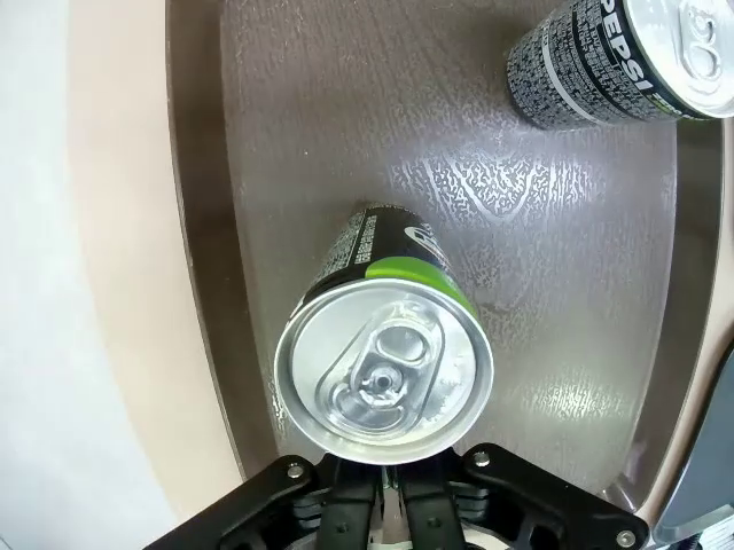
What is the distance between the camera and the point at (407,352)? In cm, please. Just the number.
9.0
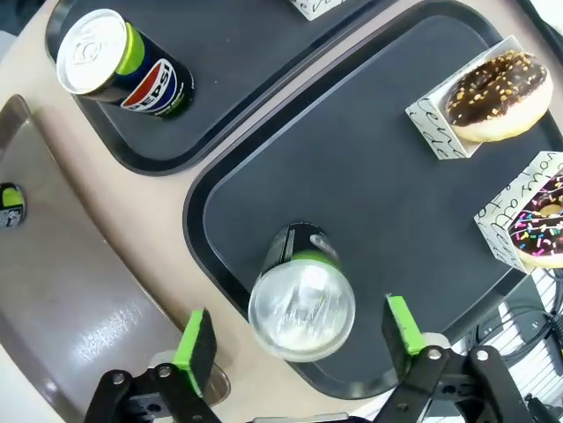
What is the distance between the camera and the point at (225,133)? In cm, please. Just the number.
26.0
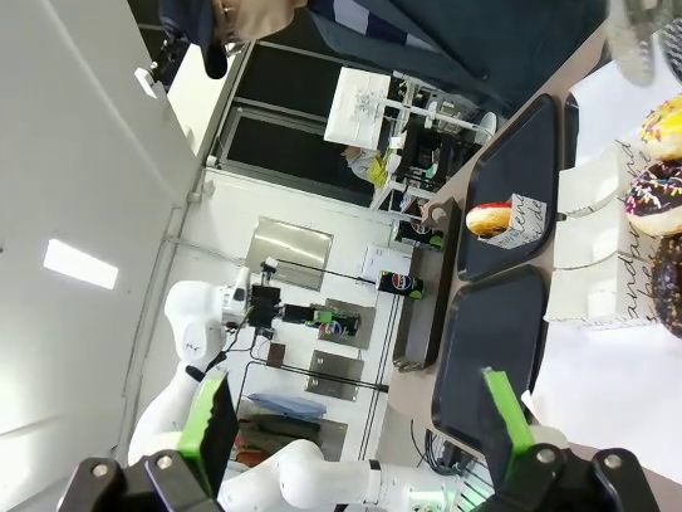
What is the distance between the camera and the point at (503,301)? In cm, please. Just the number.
65.6
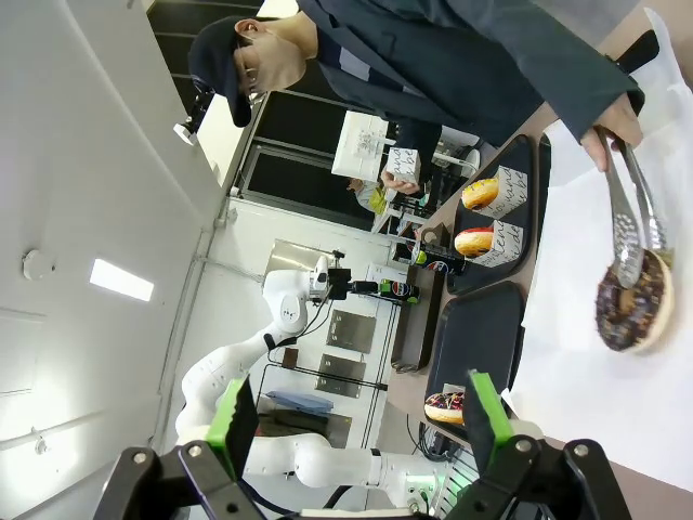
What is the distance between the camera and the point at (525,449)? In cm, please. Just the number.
8.8
